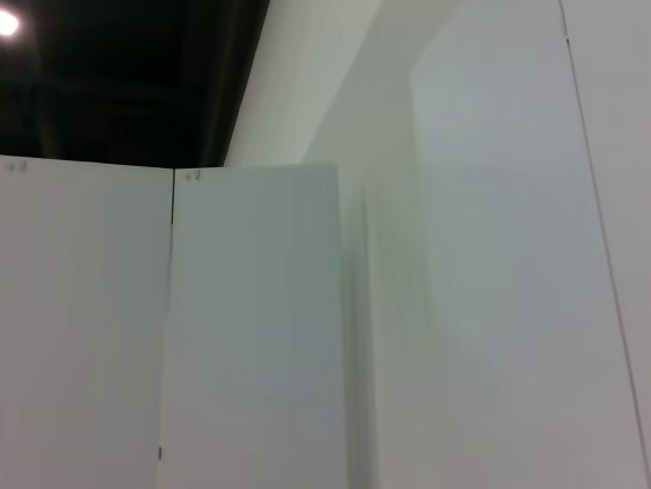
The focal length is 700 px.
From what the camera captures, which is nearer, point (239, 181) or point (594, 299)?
point (594, 299)

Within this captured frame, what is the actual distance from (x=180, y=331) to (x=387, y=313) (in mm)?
415

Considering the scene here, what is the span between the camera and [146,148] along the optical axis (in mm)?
4282

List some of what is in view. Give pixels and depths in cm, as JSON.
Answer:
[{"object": "ceiling lamp", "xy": [2, 21], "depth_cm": 374.8}]

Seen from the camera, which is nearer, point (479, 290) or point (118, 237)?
point (479, 290)

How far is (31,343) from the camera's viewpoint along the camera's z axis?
131.7 centimetres

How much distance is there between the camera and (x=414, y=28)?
107.7 cm

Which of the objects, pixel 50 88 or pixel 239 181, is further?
pixel 50 88

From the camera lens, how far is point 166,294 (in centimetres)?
133.6

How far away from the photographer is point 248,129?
2338 mm

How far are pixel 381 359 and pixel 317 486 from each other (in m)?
0.264

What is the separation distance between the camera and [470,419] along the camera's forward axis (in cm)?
86.1

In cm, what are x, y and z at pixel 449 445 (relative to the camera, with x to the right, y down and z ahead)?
(16.0, 25.9, 91.1)

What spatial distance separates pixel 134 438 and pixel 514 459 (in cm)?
75.2

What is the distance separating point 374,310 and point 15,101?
153.69 inches

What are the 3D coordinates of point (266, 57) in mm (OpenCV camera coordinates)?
(-178, -563, 2121)

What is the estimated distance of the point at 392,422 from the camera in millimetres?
1098

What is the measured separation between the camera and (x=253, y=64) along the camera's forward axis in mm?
2319
